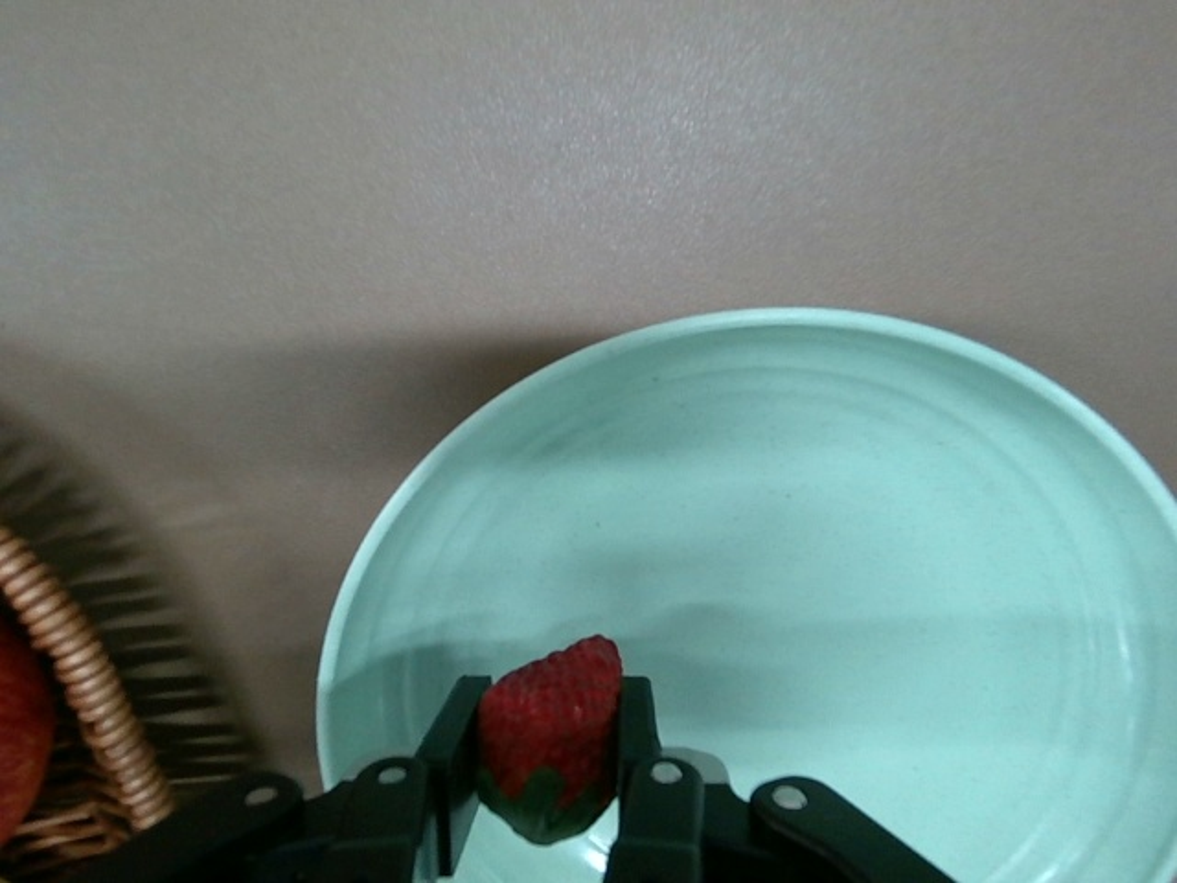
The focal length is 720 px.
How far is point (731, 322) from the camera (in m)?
0.136
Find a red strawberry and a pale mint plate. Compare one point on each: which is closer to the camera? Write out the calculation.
Red strawberry: at (548, 716), depth ≈ 13.2 cm
Pale mint plate: at (879, 561), depth ≈ 16.7 cm
Comparison: 13.2 < 16.7
Closer to the camera: red strawberry
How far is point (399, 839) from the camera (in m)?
0.094
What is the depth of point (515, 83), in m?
0.148
